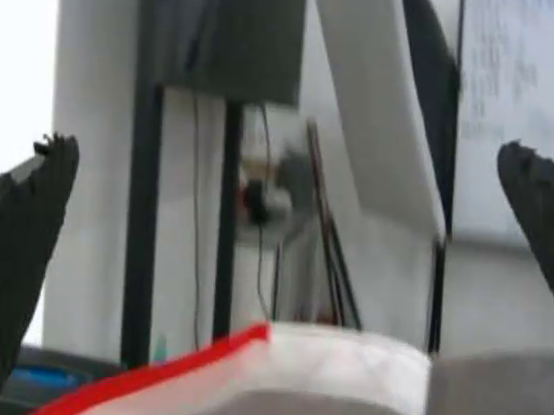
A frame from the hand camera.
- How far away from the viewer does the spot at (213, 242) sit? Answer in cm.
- Roughly 135.8 centimeters from the viewpoint.
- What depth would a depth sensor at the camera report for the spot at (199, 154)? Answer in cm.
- That's 120.1 centimeters.
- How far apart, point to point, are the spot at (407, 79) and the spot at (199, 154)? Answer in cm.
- Close to 63.6 centimeters.
